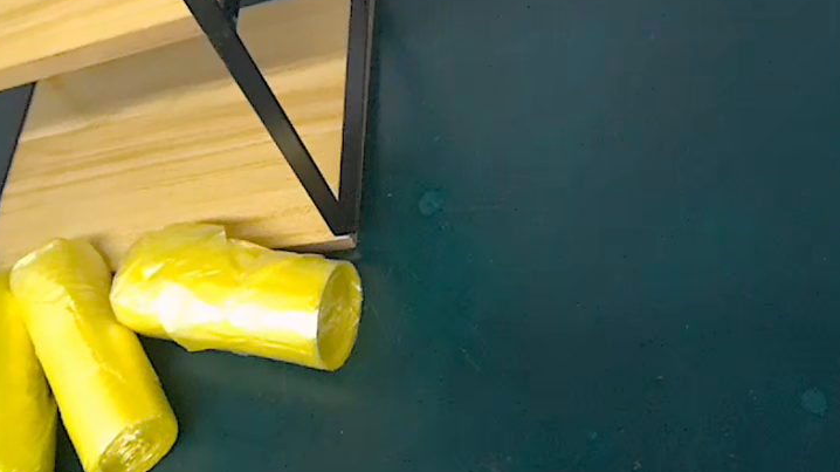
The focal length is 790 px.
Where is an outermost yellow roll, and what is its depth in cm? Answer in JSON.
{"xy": [107, 387], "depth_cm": 41.7}
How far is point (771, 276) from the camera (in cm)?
35.8
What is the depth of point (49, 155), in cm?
57.4
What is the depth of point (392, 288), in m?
0.430
